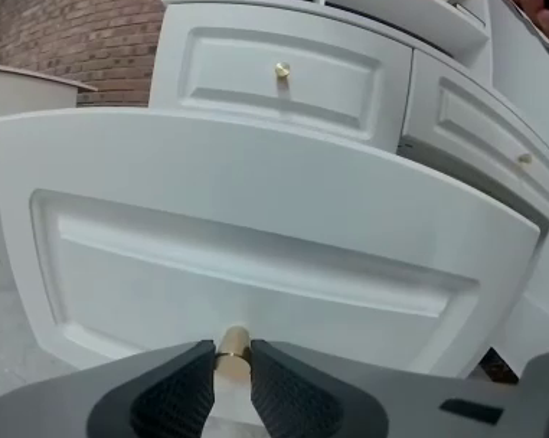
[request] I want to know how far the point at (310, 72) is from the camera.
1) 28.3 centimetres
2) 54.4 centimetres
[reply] 1
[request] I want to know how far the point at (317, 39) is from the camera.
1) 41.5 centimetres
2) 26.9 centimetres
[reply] 2
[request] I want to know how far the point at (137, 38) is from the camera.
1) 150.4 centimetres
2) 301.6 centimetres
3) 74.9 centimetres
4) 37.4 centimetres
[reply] 3
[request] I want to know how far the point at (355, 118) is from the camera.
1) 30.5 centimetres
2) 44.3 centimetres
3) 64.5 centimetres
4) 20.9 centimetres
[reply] 1
